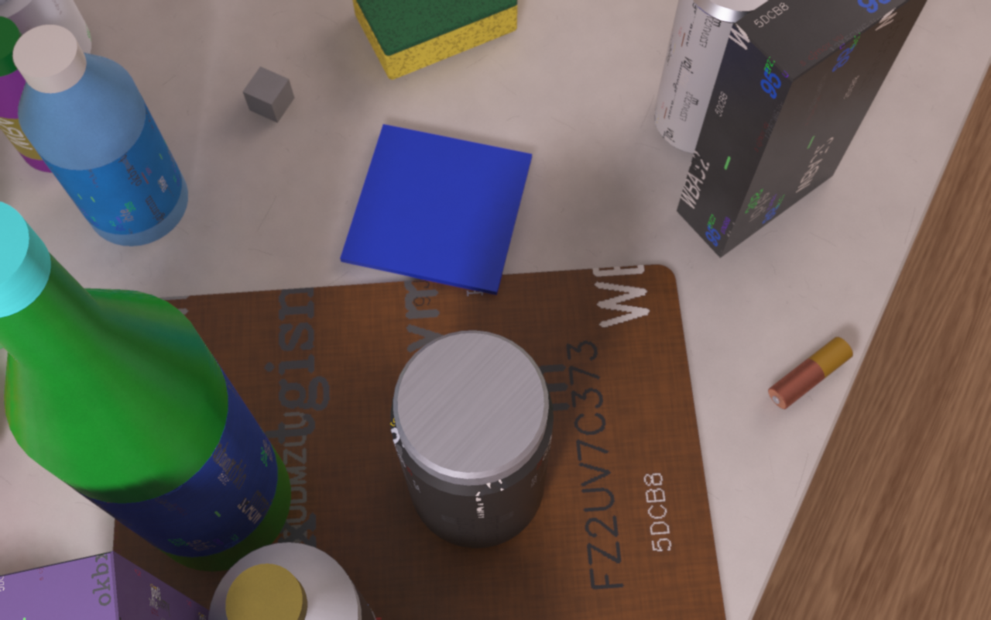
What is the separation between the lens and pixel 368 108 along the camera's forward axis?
0.695 meters

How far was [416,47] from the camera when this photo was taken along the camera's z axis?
0.684m

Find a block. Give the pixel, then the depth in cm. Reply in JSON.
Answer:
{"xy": [269, 94], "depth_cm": 67.5}

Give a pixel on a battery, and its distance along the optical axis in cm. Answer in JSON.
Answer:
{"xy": [810, 373], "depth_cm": 61.2}

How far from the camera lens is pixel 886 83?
2.298ft

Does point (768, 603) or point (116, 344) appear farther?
point (768, 603)

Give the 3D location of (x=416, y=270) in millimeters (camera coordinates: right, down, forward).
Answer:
(-45, -23, 644)

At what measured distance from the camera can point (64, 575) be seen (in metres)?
0.384

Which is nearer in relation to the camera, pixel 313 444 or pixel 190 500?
pixel 190 500

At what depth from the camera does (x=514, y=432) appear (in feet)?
1.537

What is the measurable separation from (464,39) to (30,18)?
251 millimetres

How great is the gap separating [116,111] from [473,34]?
0.231 m

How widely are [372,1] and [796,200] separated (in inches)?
11.04

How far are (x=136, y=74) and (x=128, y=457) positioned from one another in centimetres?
37.0

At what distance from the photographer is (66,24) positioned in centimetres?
66.9

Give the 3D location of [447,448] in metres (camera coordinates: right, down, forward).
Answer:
(-0.020, 0.057, 0.466)

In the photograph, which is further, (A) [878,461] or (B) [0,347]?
(A) [878,461]

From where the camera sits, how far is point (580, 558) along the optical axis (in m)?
0.585

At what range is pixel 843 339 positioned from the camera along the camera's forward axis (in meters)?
0.619
